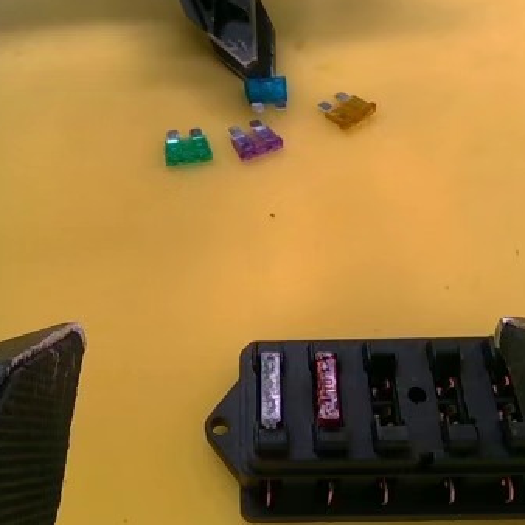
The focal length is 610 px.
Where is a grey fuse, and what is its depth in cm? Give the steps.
Position in the image: (271, 384)
Edges: (271, 351), (271, 427)
Apparent span = 427 - 351 = 76 px
Physical span ≈ 2.3 cm
Depth = focal length · physical span / apparent span = 610 · 2.3 / 76 = 18.5 cm
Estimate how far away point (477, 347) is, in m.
0.185
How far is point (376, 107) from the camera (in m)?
0.284
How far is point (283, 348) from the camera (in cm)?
18.5
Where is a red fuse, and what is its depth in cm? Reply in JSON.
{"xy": [326, 384], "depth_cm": 17.2}
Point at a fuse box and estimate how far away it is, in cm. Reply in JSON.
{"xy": [392, 431], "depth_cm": 16.6}
